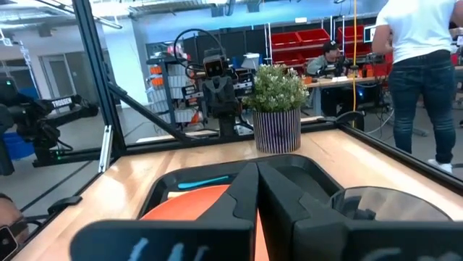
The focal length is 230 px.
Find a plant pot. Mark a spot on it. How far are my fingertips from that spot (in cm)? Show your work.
Where the fingertips would meet: at (255, 171), depth ≈ 10.9 cm
Plant pot: at (277, 125), depth ≈ 58.5 cm
Forward = object depth − fingertip depth = 58.5 − 10.9 = 47.6 cm
Right of the fingertips ≈ 10.1 cm
Down from the fingertips ≈ -3.3 cm
Distance = √(forward² + right² + down²) = √(47.6² + 10.1² + (-3.3)²) = 48.8 cm
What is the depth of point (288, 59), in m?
4.01
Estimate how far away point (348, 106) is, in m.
3.05
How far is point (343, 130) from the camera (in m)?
0.71
